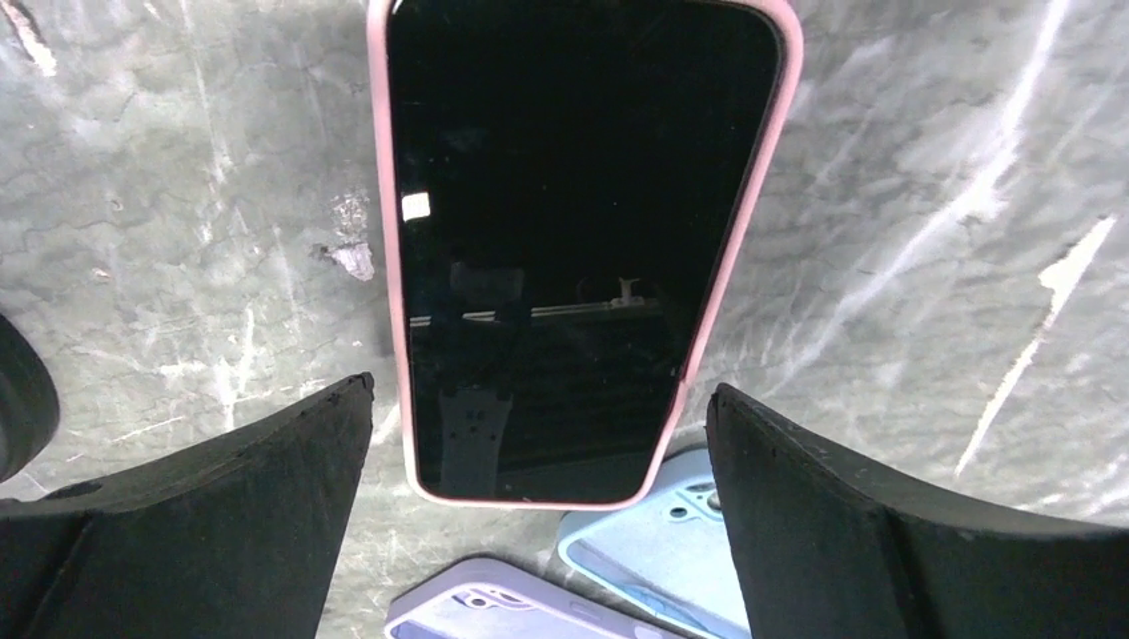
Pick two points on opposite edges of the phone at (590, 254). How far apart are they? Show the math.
Real size ~ 7.9 cm
Endpoints: (386, 254), (735, 254)
Apparent size = 735 - 386 = 349 px
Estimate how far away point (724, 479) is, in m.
0.132
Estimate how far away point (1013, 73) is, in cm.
11.3
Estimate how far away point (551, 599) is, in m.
0.233
